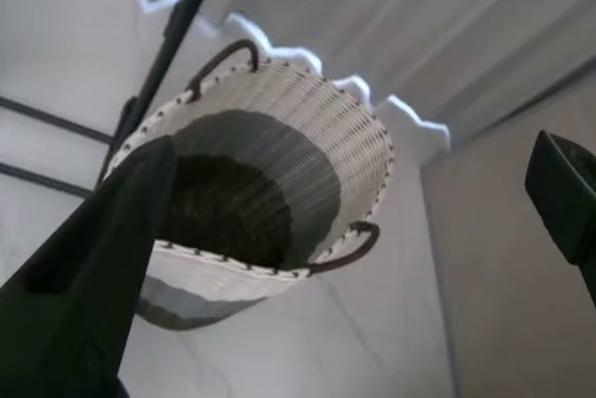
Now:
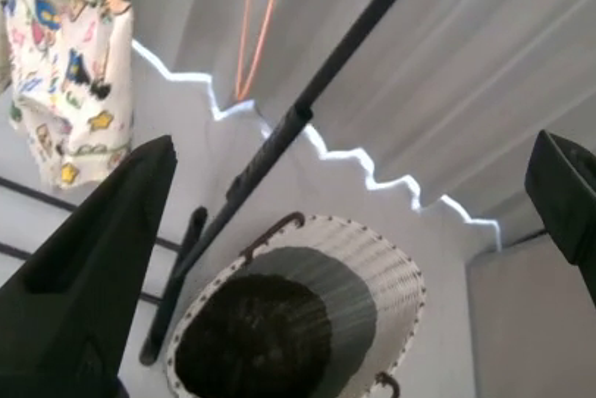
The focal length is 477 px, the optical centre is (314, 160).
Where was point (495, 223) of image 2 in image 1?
[445, 129]
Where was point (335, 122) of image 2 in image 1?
[277, 16]
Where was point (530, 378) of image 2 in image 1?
[492, 261]
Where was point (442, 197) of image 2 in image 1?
[391, 97]
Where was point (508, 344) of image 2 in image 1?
[468, 235]
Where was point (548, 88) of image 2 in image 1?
out of view
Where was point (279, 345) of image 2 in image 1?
[234, 242]
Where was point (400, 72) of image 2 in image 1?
out of view
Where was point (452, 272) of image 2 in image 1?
[407, 174]
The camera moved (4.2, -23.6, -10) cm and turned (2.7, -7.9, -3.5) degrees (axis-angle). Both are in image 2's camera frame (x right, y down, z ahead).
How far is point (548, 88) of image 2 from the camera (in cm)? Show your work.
Match in image 1: out of view, so can't triangulate
Estimated depth ≈ 121.7 cm
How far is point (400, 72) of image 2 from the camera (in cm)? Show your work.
Match in image 1: out of view, so can't triangulate
Estimated depth ≈ 128.5 cm
